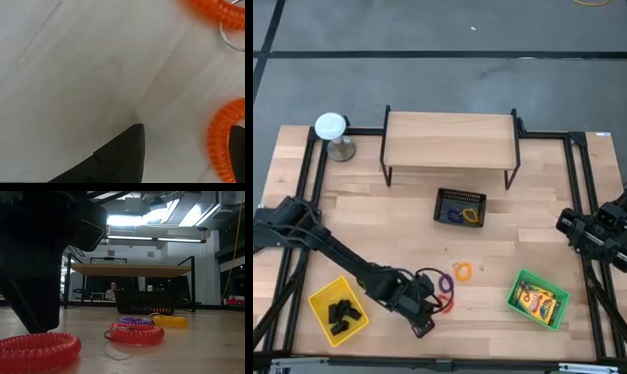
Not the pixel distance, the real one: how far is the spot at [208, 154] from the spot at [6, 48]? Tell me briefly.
Somewhere around 95 millimeters.
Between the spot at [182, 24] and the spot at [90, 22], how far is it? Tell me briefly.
Around 37 millimeters.
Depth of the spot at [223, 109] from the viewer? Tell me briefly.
About 112 millimeters from the camera.
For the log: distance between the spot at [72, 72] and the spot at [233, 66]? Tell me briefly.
Just about 71 millimeters.
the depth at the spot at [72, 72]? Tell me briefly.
Maybe 101 millimeters.
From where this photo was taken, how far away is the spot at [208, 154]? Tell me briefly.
Its depth is about 115 millimeters.
